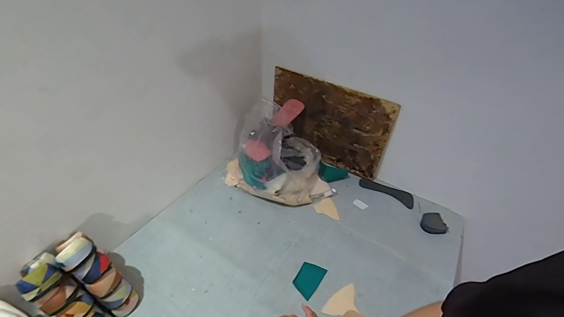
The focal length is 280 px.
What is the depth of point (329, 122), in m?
0.837
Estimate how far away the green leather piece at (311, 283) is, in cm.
62.6
